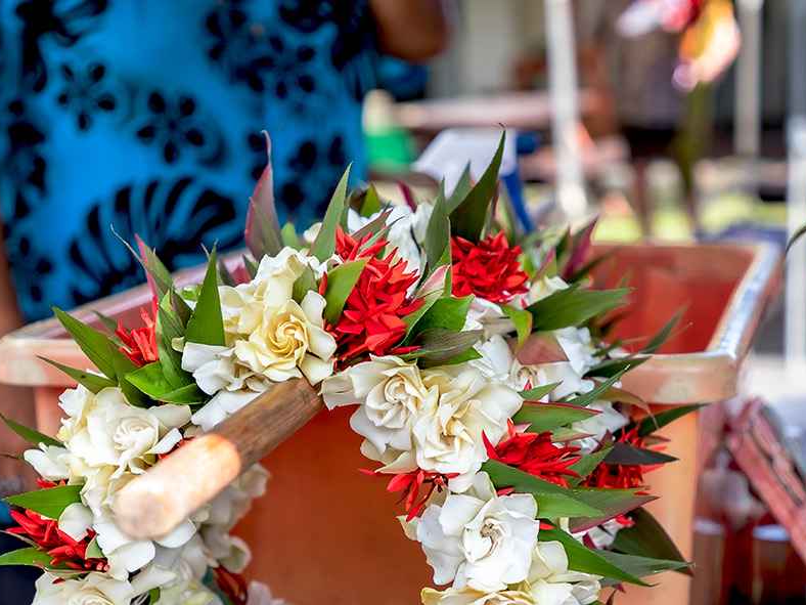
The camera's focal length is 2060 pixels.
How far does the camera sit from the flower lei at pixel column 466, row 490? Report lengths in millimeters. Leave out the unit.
1002
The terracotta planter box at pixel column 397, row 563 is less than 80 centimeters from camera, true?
Nope
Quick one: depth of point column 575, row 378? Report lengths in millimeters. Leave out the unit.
1091
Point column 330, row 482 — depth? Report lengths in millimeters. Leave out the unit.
1180
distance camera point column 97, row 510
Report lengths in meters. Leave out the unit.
1.002
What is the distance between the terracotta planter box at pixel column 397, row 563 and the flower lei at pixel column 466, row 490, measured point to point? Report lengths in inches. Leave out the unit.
7.7
